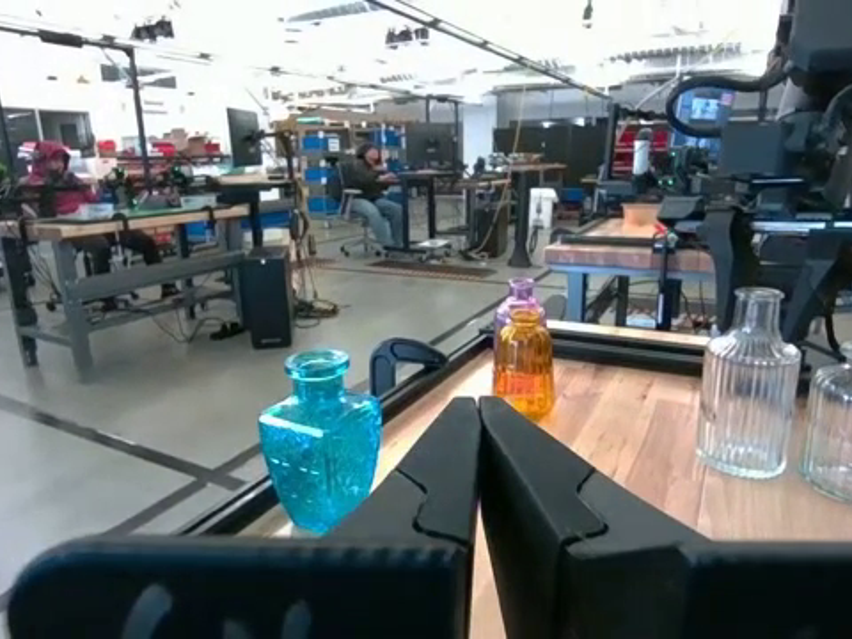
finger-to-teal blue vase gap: 298 millimeters
